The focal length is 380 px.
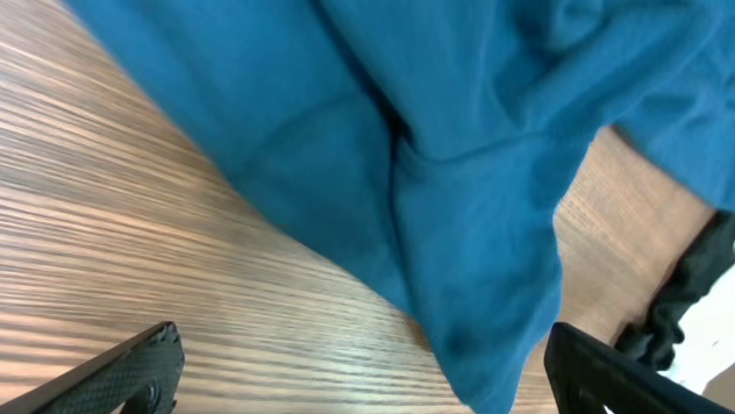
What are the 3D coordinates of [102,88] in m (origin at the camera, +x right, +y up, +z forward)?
(-0.071, 0.032, 0.101)

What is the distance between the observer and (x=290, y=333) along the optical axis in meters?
0.160

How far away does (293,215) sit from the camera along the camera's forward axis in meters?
0.143

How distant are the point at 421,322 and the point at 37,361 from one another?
154 mm

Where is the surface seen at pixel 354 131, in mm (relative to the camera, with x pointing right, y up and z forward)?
(-5, 29, 145)

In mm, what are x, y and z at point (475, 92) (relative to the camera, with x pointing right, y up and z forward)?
(47, 50, 164)

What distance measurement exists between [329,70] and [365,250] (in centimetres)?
7.6

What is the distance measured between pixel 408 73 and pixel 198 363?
135mm

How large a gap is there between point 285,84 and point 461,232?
109 mm

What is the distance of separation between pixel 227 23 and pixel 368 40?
0.151ft

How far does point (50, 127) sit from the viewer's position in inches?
3.85

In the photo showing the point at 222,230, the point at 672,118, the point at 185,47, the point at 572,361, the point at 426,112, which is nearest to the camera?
the point at 572,361

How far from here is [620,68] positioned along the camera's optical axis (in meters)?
0.206

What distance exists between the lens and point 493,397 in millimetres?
220

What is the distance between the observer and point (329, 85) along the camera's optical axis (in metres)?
0.135

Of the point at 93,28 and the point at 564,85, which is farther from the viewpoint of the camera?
the point at 564,85

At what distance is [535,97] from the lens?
0.187 m

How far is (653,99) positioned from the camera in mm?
249

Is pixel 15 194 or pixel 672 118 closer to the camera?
pixel 15 194

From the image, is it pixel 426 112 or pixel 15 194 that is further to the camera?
pixel 426 112

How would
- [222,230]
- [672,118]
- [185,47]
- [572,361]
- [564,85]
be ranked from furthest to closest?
[672,118] > [564,85] > [222,230] > [185,47] > [572,361]

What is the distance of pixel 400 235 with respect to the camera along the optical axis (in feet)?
0.561

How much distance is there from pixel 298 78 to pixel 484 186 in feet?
0.346
